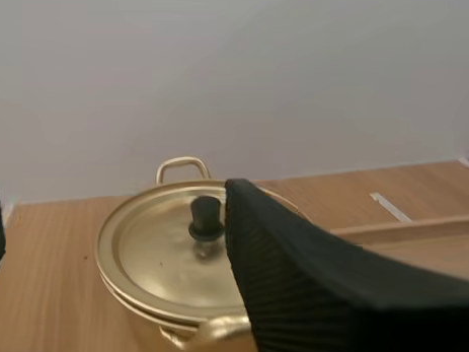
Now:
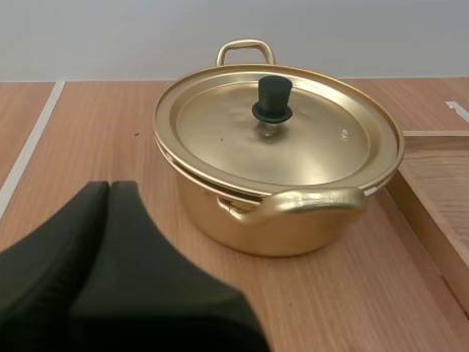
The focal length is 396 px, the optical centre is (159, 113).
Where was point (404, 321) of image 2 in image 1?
out of view
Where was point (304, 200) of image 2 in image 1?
[234, 325]
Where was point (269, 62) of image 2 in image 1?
[204, 176]
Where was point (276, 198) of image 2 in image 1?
[210, 325]
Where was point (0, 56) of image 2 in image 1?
out of view
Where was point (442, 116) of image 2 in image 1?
[368, 209]
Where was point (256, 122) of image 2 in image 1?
[193, 241]
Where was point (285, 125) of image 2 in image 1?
[218, 242]
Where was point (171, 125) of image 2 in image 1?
[114, 254]
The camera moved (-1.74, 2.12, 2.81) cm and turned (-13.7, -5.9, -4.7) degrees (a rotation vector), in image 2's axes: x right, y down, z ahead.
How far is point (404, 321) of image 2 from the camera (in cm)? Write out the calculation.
Same point in image 1: out of view, so can't triangulate
Depth ≈ 23.0 cm
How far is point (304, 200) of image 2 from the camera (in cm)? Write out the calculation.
Same point in image 1: (234, 325)
Lens distortion: small
With the camera's turn undone = (234, 325) rotated by (13.7, 5.9, 4.7) degrees = (255, 225)
Disparity in x = 255 - 304 = -49 px
Pixels from centre = 255 - 159 = 96 px
Depth = (focal length × move right - pixels from centre × move ahead) / disparity = (396 × (-1.74) - 96 × 2.81) / (-49) = (-689.04 - 269.76) / (-49) = -958.8 / (-49) = 19.6 cm
